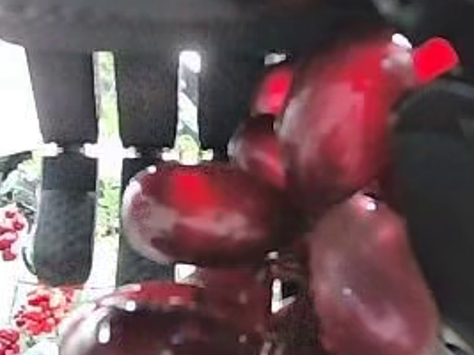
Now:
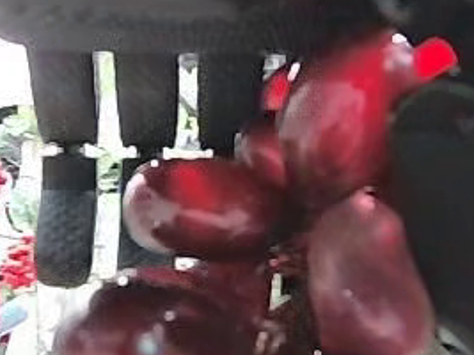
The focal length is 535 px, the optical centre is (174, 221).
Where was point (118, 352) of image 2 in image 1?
moved
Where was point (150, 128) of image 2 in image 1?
on the gripper
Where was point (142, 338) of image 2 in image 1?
moved
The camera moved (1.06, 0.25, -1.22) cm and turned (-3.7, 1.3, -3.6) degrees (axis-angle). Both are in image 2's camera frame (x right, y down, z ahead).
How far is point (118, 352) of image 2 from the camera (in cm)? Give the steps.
Match in image 1: it moved, so can't triangulate
Estimated depth ≈ 7.2 cm
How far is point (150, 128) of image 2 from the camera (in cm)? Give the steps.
Match in image 1: it moves with the camera, so can't triangulate
Estimated depth ≈ 13.9 cm
